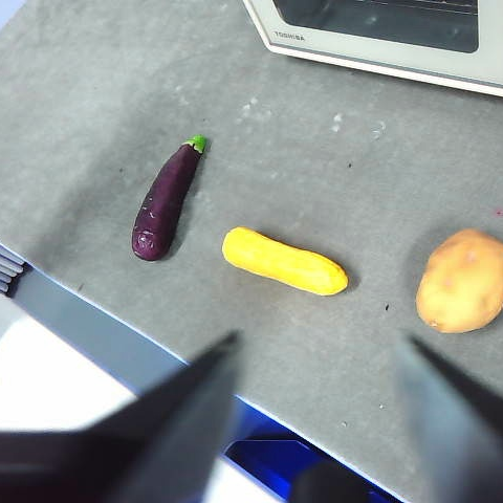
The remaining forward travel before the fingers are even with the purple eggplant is 14.2 in.
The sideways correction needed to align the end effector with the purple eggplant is 6.7 in to the left.
